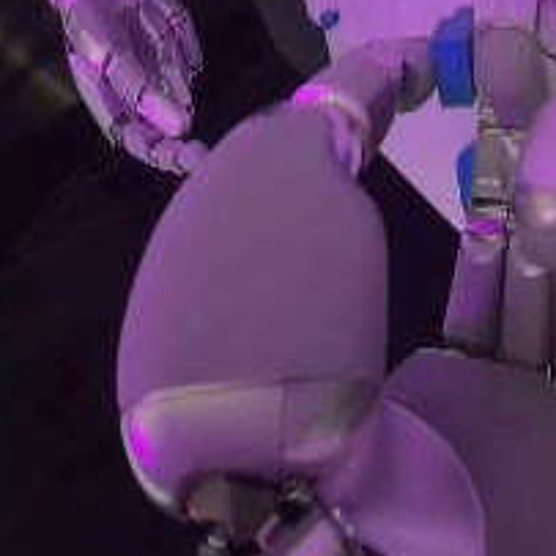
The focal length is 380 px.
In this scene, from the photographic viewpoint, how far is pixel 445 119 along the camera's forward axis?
204 millimetres

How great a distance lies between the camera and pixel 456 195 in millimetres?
238

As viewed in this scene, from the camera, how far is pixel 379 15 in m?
0.204

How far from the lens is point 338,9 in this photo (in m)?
0.246

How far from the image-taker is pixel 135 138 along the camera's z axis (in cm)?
28.2

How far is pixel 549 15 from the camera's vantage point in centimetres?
9.2
